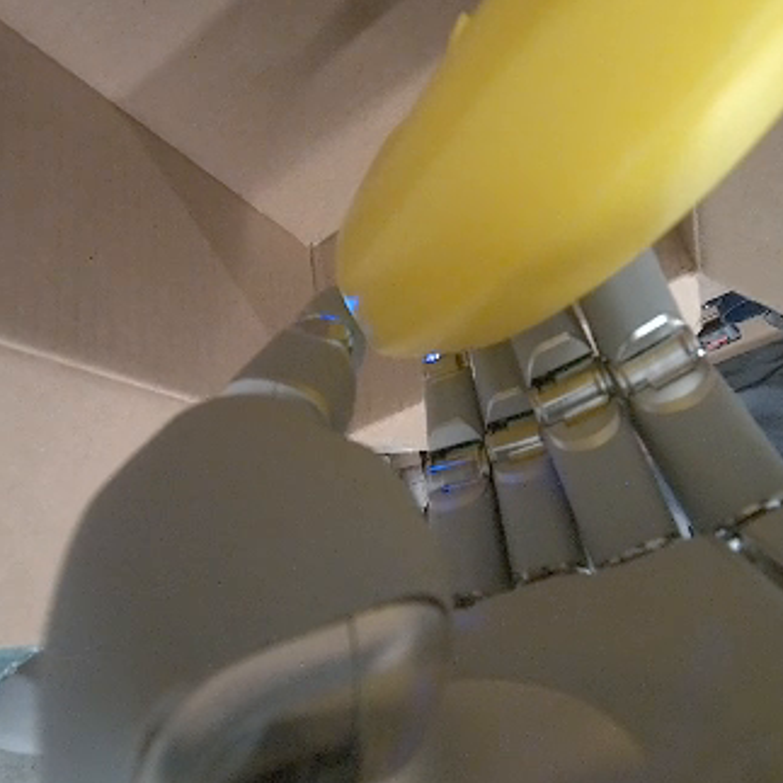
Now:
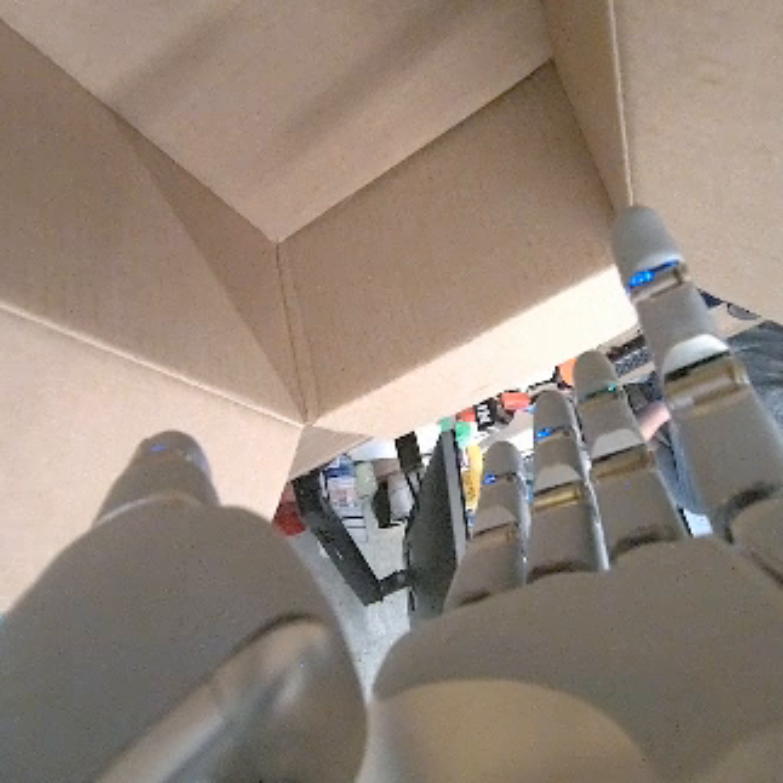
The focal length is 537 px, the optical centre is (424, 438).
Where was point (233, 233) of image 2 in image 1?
[259, 246]
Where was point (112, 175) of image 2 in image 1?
[134, 191]
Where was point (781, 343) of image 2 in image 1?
out of view
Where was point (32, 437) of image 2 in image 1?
[44, 477]
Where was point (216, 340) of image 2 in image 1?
[238, 363]
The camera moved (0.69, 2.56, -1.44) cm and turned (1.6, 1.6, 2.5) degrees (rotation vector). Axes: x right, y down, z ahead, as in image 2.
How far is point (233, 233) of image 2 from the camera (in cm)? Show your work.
In image 1: (259, 246)
Lens distortion: small, but non-square pixels can throw off triangulation
Depth: about 33.5 cm
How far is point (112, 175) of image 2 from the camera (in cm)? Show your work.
In image 1: (134, 191)
Lens distortion: small, but non-square pixels can throw off triangulation
Depth: about 25.6 cm
